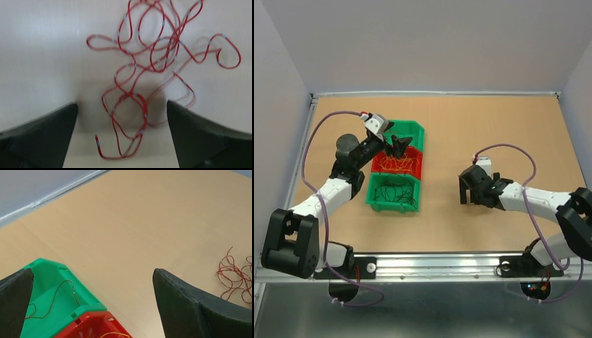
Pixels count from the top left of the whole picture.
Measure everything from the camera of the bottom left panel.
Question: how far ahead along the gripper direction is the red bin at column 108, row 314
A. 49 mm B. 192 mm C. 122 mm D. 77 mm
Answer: A

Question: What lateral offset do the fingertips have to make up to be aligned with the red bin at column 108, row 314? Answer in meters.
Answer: 0.016 m right.

